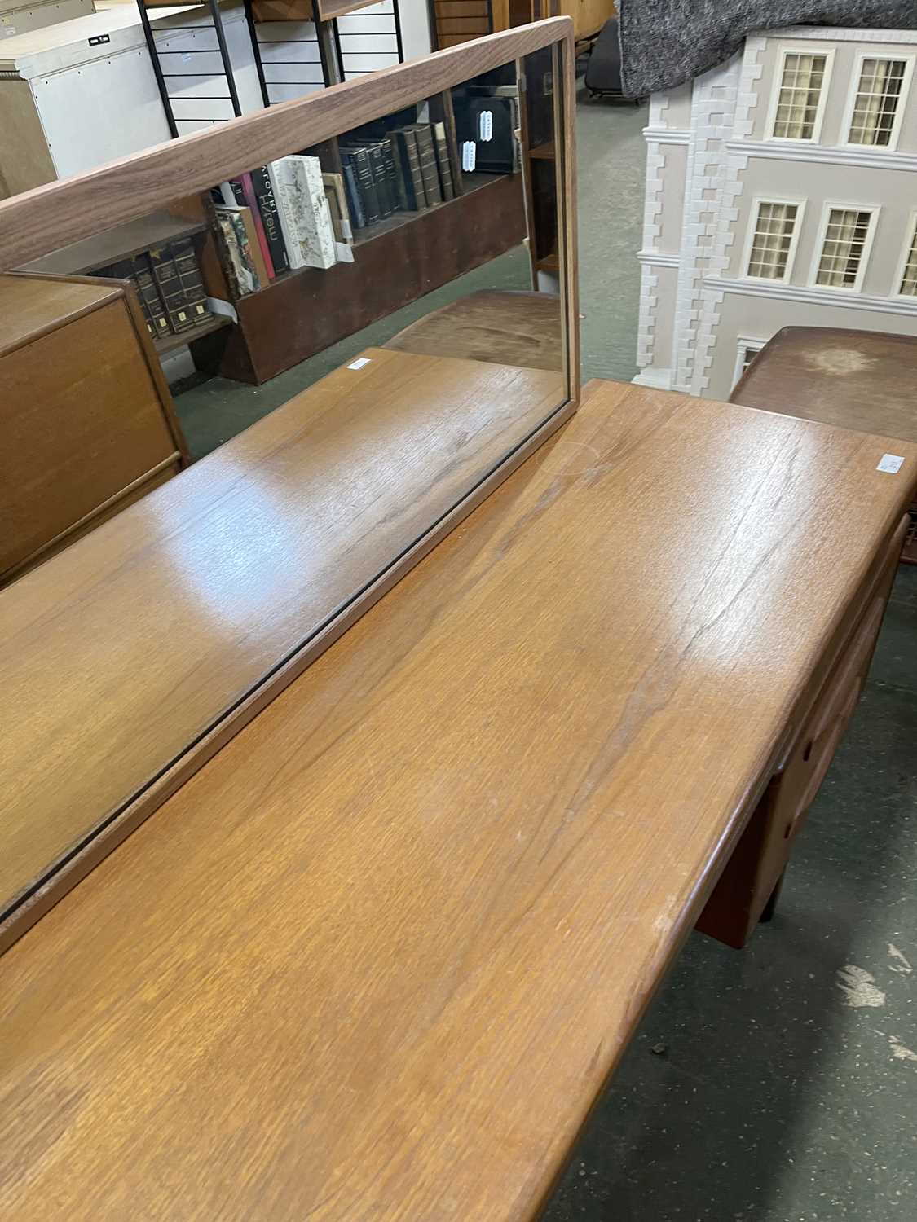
How long is the white window frame located at (x=821, y=99)?
0.14 meters.

Would you mind estimating how wide the white window frame located at (x=821, y=99) is?
0.08 meters.

Where along the depth axis is the white window frame located at (x=821, y=99), counting from the camera?
1.82 meters.

